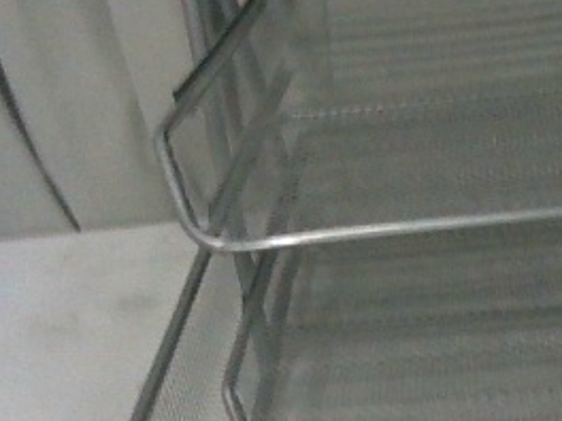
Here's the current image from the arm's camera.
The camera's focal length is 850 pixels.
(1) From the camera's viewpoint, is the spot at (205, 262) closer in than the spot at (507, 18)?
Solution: Yep.
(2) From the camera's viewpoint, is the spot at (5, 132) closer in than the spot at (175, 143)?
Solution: Nope.
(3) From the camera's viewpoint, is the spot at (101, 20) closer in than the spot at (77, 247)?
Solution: Yep.
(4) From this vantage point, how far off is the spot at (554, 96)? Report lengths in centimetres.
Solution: 50.0 cm.
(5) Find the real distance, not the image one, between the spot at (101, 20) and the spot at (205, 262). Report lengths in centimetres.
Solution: 29.5 cm.
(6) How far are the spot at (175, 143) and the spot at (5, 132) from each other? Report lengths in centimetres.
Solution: 33.0 cm.
